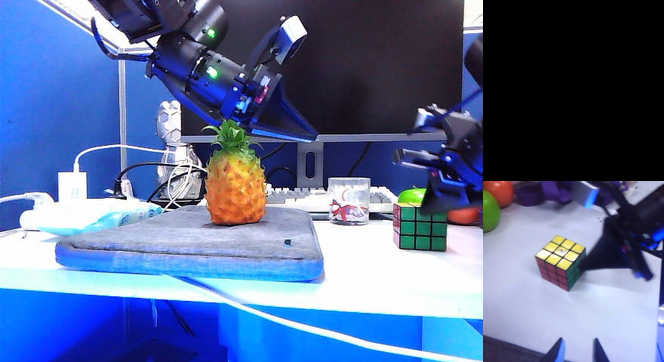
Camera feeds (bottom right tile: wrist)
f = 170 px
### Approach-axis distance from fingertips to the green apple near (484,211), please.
27.2 cm

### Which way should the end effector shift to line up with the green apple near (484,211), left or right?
Left

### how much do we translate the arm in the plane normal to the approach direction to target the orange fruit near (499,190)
Left 19.9 cm, up 5.5 cm

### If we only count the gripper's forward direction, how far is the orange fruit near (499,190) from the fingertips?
34.1 cm

